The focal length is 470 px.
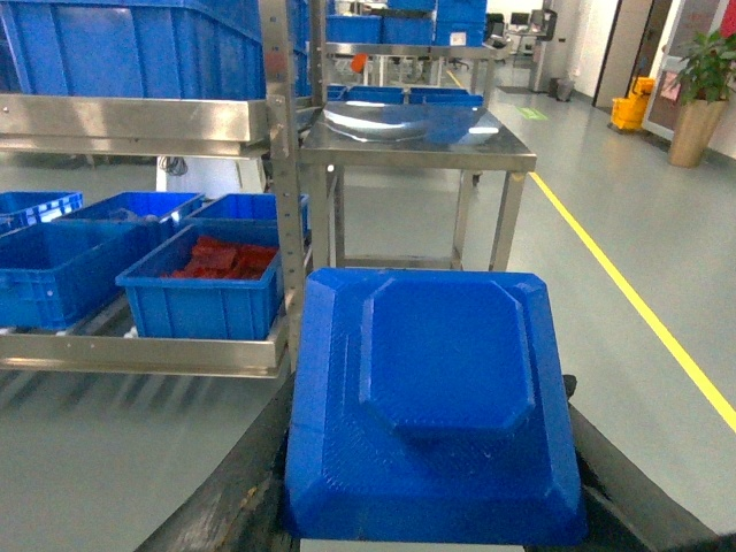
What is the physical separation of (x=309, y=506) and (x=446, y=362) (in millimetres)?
29

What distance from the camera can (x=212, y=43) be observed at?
87.0cm

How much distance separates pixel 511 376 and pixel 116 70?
967 mm

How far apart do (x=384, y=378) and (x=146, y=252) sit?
1663 mm

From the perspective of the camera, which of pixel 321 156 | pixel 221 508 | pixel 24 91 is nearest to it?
pixel 221 508

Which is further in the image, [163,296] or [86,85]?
[163,296]

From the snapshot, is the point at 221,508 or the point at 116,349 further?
the point at 116,349

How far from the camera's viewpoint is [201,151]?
0.859 m

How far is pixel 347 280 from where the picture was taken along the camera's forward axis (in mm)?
77

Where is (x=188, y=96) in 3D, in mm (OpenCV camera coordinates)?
(-340, -345, 830)

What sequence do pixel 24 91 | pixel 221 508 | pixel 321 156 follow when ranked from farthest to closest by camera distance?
1. pixel 321 156
2. pixel 24 91
3. pixel 221 508

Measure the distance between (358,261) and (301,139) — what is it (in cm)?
79.9

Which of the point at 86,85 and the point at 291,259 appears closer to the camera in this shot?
the point at 86,85

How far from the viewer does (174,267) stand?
4.412 feet

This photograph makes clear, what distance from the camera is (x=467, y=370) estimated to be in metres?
0.065

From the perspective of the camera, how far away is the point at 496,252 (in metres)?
1.206

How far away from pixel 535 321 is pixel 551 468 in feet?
0.072

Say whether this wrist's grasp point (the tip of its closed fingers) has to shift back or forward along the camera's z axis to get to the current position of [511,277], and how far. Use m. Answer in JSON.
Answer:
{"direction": "back", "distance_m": 0.022}

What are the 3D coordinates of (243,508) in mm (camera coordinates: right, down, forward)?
(-18, 30, 62)

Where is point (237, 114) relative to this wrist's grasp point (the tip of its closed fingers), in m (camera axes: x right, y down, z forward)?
(-0.260, -0.334, 0.732)

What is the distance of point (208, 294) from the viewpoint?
109.7 centimetres

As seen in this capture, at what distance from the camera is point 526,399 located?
0.221ft

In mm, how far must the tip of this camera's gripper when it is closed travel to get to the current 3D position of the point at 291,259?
1071

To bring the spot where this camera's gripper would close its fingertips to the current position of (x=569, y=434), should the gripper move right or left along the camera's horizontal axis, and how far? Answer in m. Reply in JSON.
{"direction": "right", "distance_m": 0.021}

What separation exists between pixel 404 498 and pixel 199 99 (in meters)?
0.928

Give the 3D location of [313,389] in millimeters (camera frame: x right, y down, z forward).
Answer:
(-10, 15, 70)

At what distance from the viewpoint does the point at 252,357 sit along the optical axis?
1.144 m
